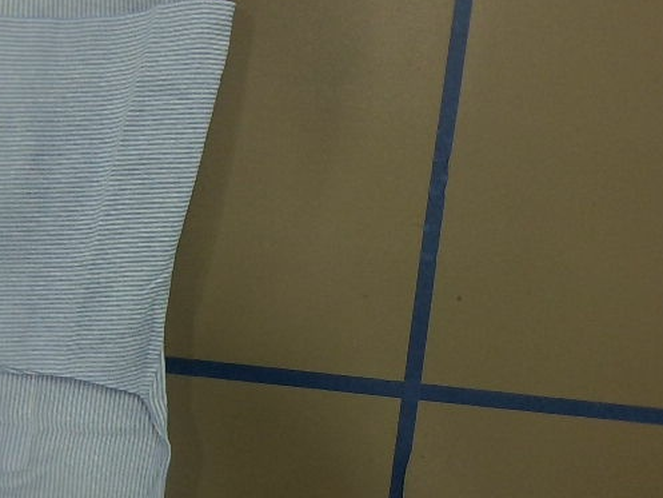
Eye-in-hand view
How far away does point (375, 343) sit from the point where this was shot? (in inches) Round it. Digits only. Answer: 14
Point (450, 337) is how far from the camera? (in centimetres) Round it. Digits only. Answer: 36
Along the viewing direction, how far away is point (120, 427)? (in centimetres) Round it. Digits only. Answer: 34
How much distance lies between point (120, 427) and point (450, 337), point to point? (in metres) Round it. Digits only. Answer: 0.19
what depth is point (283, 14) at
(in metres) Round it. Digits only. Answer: 0.35
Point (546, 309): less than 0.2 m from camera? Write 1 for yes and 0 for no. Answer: 0
